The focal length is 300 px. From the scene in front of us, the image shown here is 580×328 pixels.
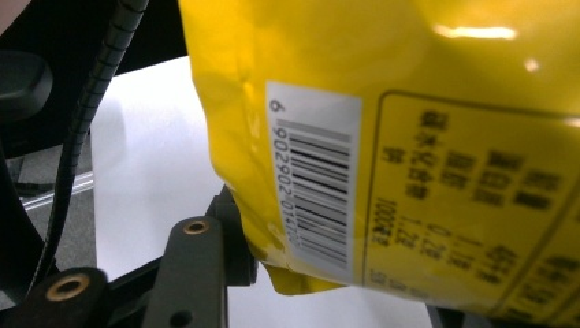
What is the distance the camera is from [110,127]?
28.4 centimetres

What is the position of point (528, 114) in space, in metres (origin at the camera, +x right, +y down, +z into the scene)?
(0.031, -0.007, 0.039)

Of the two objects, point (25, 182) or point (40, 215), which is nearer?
point (40, 215)

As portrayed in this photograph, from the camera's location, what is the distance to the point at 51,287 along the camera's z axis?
0.191 feet

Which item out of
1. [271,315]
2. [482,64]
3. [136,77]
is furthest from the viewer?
[136,77]

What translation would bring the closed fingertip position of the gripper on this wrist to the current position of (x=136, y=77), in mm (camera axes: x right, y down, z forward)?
(-184, -106, 226)

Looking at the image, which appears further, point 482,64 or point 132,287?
point 132,287

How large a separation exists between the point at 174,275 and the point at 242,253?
2.5cm

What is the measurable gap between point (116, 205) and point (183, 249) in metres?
0.188

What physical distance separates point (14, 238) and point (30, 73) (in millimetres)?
156

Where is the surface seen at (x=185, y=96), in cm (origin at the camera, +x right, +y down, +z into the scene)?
(-10.8, -7.0, 30.9)

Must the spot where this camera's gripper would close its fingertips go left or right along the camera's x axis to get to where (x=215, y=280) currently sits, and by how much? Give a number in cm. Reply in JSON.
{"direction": "left", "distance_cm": 2.4}

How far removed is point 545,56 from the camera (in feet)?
0.122

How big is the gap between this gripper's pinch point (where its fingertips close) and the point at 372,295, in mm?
97

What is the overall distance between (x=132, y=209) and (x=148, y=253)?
42 mm

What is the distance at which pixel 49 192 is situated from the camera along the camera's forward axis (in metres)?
1.087

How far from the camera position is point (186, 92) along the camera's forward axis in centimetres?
31.4

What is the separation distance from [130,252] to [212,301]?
17.1 centimetres

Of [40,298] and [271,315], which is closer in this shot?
[40,298]

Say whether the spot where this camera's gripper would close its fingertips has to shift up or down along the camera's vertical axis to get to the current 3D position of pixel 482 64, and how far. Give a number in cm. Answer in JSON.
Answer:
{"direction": "up", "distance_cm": 2.0}

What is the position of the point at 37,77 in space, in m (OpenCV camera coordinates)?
(-0.188, -0.065, 0.221)

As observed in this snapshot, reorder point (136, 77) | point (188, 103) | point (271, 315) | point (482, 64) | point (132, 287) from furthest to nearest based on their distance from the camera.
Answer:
point (136, 77)
point (188, 103)
point (271, 315)
point (132, 287)
point (482, 64)

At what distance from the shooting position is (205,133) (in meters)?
0.271

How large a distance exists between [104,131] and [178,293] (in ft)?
0.911

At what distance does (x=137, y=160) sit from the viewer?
253 mm

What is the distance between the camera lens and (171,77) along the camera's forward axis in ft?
1.099

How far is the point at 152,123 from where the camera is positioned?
0.284 metres
